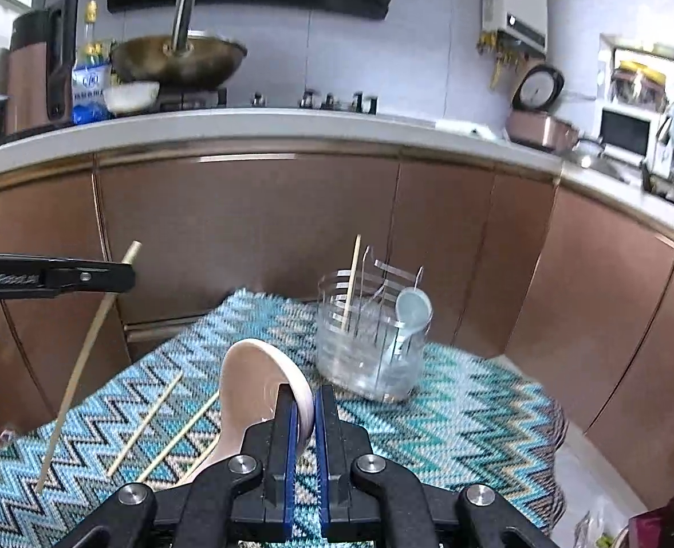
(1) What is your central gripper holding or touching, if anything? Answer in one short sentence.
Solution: It is gripping a pale pink, bowl-shaped item by its rim.
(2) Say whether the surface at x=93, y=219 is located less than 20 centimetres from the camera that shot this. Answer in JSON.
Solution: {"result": false}
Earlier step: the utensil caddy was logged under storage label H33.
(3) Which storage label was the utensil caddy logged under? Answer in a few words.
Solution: Label H33
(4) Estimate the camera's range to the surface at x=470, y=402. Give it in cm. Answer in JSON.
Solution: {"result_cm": 44.7}
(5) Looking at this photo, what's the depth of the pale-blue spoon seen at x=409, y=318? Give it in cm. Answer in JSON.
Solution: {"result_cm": 41.6}
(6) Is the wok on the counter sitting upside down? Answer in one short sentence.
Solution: No, the wok is sitting right side up.
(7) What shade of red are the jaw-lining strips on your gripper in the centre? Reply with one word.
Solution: Blue
